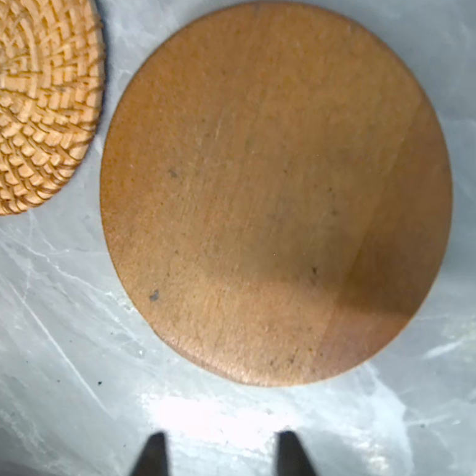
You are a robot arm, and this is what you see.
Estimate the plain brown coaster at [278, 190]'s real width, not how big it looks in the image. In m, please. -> 0.109
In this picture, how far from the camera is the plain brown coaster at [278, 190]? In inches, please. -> 4.9
